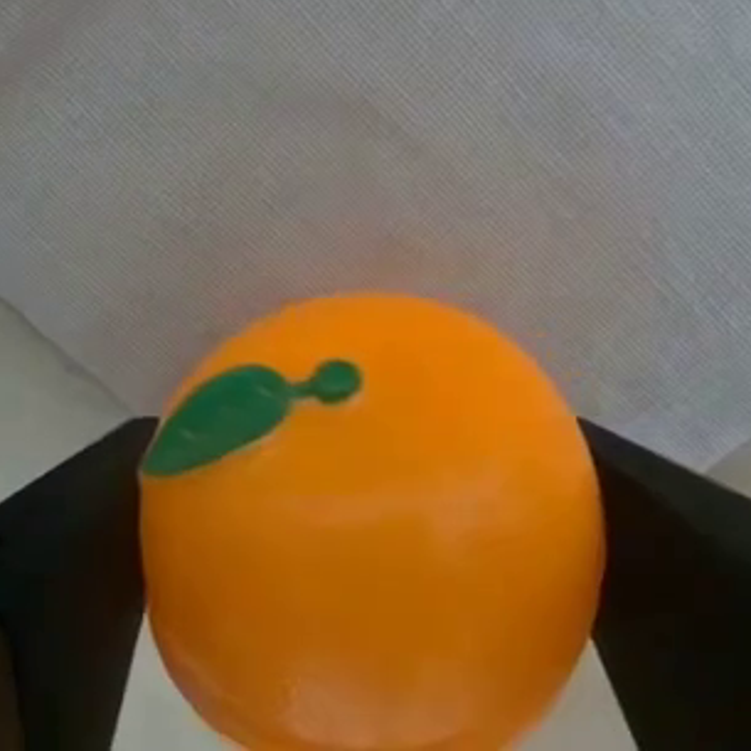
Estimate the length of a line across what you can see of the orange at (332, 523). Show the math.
Actual size ≈ 4.8 cm
Edges: (141, 523), (602, 523)
Apparent size = 602 - 141 = 461 px
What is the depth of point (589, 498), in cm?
8.3
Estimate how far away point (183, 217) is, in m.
0.107
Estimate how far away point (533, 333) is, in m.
0.113
